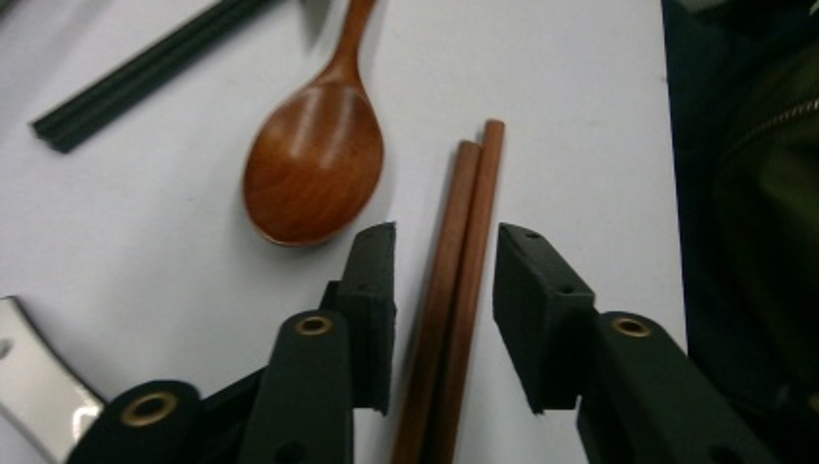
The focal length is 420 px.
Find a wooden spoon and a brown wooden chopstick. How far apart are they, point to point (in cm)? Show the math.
Wooden spoon: pixel (317, 153), depth ≈ 12.8 cm
Brown wooden chopstick: pixel (462, 184), depth ≈ 14.2 cm
Offset across the image ≈ 4.7 cm
Depth offset = 14.2 − 12.8 = 1.4 cm
Straight-line distance = √(offset across the image² + depth offset²) = √(4.7² + 1.4²) = 4.9 cm
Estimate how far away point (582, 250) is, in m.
0.142
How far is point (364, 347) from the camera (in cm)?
7.4
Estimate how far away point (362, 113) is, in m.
0.141
